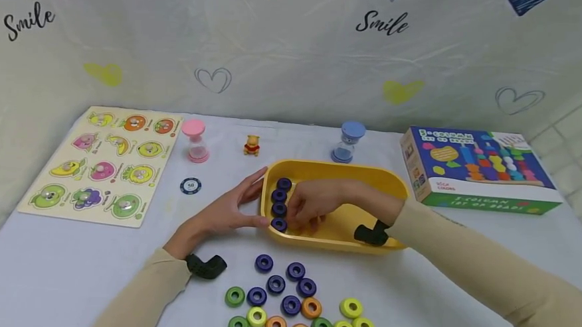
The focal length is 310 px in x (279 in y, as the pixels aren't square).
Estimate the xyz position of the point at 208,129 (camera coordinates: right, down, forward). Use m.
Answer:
(-0.185, -0.086, 0.680)

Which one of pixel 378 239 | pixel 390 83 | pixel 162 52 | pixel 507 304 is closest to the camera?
pixel 507 304

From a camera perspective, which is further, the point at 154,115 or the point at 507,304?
the point at 154,115

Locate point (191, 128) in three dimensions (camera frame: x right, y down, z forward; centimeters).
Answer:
(-18.2, -7.1, 54.8)

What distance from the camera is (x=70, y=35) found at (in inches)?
19.95

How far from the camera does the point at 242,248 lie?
52.0cm

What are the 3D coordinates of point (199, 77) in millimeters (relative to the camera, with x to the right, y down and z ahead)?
(-193, -202, 629)

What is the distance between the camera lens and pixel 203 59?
591 mm

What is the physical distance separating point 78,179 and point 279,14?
19.69 inches

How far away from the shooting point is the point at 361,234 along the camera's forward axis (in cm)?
47.5

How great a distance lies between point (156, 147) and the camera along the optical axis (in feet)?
2.028

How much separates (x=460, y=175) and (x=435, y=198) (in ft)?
0.223

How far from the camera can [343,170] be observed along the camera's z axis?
596 millimetres

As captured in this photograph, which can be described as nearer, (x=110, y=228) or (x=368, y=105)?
(x=110, y=228)

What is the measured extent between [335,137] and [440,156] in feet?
0.655

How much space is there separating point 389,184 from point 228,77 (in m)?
0.387

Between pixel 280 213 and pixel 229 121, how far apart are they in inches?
11.15

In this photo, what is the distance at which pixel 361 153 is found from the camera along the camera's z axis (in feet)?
2.256

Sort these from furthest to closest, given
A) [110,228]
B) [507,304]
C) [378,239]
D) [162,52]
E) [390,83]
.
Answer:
1. [390,83]
2. [162,52]
3. [110,228]
4. [378,239]
5. [507,304]

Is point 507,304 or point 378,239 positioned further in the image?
point 378,239

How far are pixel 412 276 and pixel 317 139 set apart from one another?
0.325 metres

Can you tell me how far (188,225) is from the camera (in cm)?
47.1

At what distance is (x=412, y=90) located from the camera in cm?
66.6
